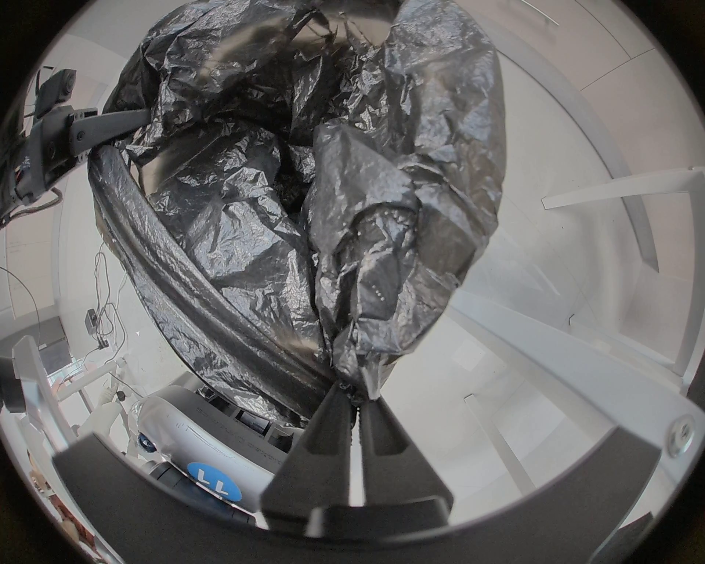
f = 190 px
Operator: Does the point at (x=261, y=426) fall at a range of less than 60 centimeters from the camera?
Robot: yes
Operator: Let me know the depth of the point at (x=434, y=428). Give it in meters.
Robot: 0.408
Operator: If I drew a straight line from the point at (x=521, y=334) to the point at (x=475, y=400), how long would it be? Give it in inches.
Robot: 7.9
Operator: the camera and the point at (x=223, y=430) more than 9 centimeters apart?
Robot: yes
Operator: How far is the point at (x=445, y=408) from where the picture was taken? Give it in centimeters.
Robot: 39.5
